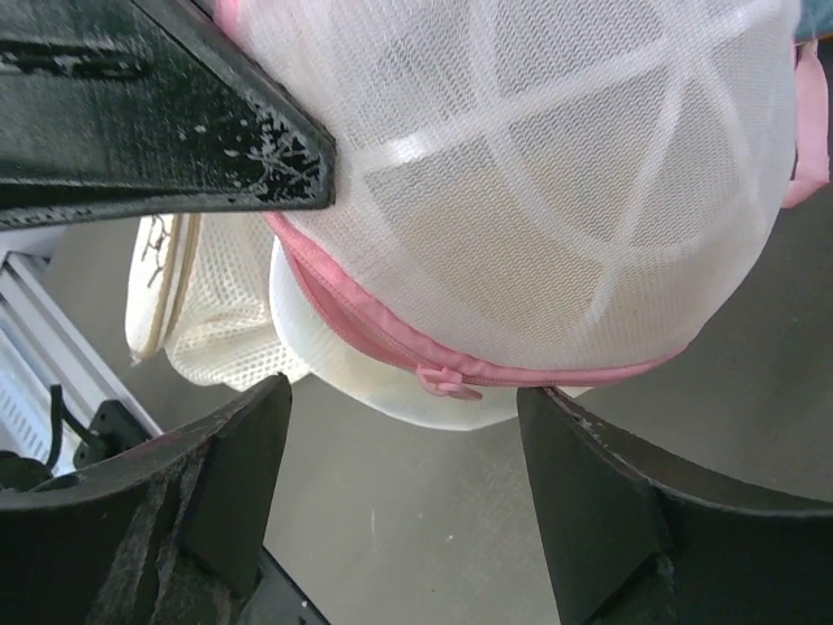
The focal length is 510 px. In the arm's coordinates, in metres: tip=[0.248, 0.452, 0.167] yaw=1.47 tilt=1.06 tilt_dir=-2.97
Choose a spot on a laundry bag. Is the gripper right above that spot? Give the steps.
Laundry bag: at (198, 287)
Going straight down, the gripper lands at: (520, 385)
Error right in the image ≈ -0.173 m
Error up in the image ≈ 0.056 m
Image right, in the arm's axes = (cos(yaw), sin(yaw)) = (cos(1.47), sin(1.47)) = (0.101, 0.995)
Image up, in the arm's axes = (-sin(yaw), cos(yaw)) = (-0.995, 0.101)
Move = error right · image right + error up · image up = -0.173 · (0.101, 0.995) + 0.056 · (-0.995, 0.101) = (-0.073, -0.166) m
New position = tip + move = (0.248, 0.452) + (-0.073, -0.166) = (0.175, 0.286) m
Length of the move = √((-0.073)² + (-0.166)²) = 0.181 m
Lined up (within 0.02 m)? 0.181 ≥ 0.02, so no
